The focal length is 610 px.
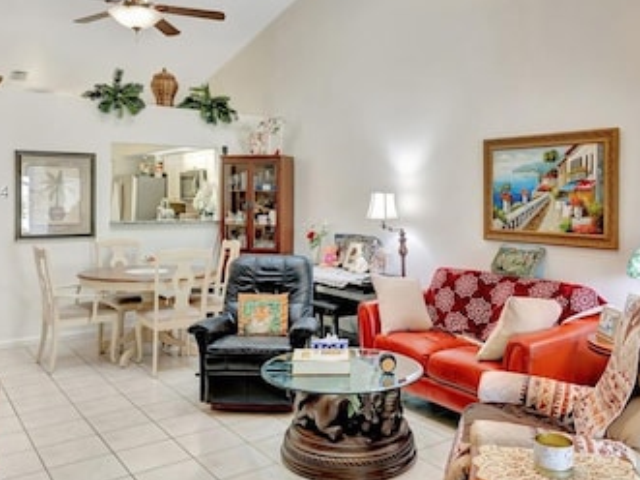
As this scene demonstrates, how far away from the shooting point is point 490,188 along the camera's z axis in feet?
14.8

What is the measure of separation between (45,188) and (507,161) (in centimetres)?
437

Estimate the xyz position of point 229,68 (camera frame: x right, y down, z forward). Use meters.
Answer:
(-1.11, -2.14, 7.61)

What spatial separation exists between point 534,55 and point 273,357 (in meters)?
2.75

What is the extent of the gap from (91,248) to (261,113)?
2.40m

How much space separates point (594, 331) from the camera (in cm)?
336

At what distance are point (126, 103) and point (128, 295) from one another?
1985 millimetres

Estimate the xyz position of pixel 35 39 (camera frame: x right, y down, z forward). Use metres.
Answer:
(-2.78, -1.99, 6.19)

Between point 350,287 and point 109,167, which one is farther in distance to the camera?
point 109,167

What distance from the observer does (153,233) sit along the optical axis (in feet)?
22.5

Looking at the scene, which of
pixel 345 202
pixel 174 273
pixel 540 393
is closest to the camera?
pixel 540 393

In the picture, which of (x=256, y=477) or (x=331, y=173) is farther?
(x=331, y=173)

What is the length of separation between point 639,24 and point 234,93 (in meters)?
5.11

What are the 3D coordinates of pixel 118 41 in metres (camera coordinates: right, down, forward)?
(-2.12, -2.13, 6.61)

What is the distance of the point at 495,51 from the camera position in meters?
4.44

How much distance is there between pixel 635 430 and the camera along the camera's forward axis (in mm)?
2210

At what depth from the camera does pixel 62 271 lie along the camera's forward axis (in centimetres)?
626

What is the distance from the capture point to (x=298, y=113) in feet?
21.8

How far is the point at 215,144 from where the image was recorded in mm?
7045

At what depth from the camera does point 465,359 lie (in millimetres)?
3655

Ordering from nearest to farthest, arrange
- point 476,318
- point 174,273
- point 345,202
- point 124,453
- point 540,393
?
point 540,393, point 124,453, point 476,318, point 174,273, point 345,202

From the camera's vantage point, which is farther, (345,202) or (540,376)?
(345,202)

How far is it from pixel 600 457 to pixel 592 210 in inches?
89.0
